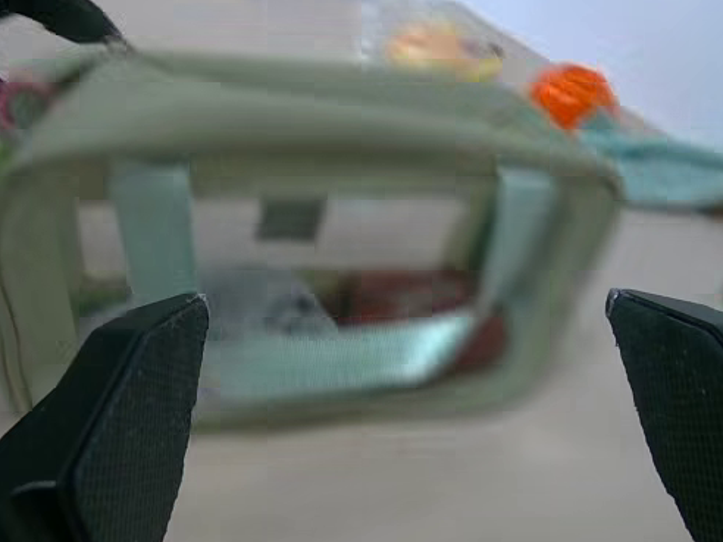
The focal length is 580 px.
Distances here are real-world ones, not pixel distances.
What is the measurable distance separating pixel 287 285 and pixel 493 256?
0.291ft

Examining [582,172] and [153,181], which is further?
[582,172]

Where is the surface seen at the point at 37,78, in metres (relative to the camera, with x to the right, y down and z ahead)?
(-0.106, -0.063, 0.185)

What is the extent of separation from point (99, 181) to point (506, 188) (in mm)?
142

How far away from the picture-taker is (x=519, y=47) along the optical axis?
2.739ft

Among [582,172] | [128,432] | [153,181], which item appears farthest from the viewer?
[582,172]

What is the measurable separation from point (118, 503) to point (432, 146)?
16.2cm

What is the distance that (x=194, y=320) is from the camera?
9.6 centimetres

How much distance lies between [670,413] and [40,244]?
0.583ft

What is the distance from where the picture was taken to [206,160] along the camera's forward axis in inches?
7.06

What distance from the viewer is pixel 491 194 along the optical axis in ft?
0.730

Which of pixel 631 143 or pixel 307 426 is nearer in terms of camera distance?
pixel 307 426

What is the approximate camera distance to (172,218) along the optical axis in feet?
0.610

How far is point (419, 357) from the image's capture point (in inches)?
10.11

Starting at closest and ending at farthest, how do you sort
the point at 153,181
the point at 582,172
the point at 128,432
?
the point at 128,432 → the point at 153,181 → the point at 582,172

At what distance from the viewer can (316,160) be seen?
0.191 metres

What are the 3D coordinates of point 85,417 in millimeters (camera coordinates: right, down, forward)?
(-29, 16, 62)

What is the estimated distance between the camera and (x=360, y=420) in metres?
0.290

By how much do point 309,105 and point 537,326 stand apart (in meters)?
0.162

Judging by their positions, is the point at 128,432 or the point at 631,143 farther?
the point at 631,143

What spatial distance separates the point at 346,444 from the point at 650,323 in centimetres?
21.0

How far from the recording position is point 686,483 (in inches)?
3.18

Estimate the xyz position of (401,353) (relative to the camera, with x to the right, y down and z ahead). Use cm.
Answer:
(1.7, 3.5, 25.3)
